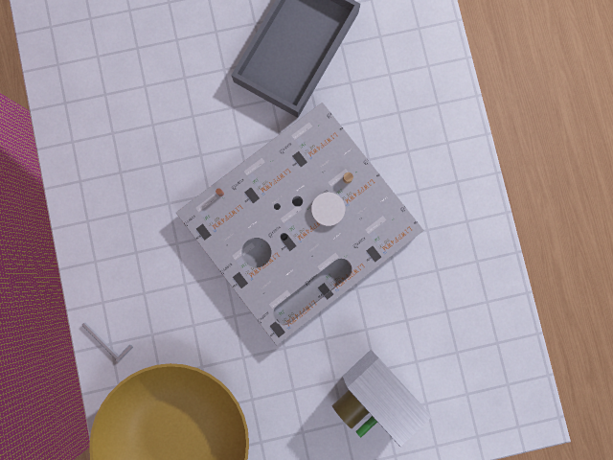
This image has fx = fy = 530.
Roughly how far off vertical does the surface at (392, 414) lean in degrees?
90
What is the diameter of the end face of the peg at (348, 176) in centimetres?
1.0
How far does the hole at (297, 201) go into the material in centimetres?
1.8
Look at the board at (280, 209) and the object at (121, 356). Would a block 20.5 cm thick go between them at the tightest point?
No
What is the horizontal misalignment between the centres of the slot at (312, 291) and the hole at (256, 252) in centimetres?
7.2
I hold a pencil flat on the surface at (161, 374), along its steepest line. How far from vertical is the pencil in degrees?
38
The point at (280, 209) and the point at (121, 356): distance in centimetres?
23.2
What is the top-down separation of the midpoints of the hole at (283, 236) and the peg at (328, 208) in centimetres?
5.5
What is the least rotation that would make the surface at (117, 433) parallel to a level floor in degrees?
42
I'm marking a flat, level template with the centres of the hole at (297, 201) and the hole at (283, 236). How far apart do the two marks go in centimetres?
4.0
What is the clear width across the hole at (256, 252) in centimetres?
3.2
